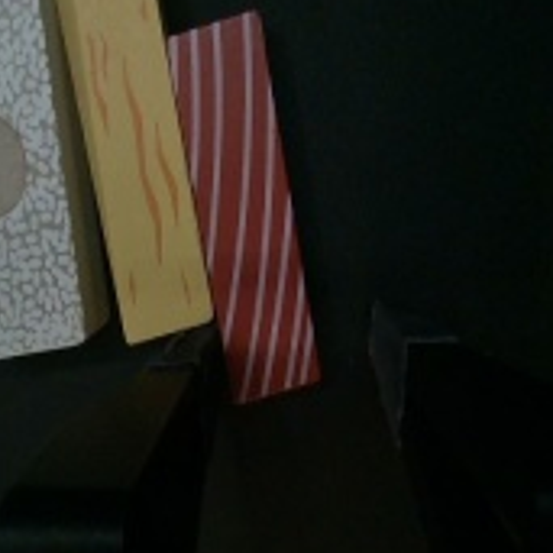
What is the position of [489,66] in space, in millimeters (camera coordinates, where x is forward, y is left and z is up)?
(123, -52, 38)

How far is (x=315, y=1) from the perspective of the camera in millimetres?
121

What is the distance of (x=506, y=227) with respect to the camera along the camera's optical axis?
12.6 centimetres

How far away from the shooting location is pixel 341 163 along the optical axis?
0.124 m

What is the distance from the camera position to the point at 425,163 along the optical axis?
4.91 inches

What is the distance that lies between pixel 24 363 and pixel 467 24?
12.5 cm

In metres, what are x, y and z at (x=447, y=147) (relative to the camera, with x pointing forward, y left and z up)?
(0.124, -0.042, 0.024)

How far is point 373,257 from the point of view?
12.6 cm

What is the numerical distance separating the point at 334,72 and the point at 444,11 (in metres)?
0.029

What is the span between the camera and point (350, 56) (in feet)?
0.401

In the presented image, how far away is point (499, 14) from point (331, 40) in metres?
0.041

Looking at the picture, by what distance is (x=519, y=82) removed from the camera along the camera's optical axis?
12.3 cm

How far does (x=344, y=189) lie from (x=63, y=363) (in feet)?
0.251

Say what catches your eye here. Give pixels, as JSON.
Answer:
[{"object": "salmon", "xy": [253, 202]}, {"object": "yellow slab", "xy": [124, 150]}]

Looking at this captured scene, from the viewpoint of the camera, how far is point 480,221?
12.6 cm
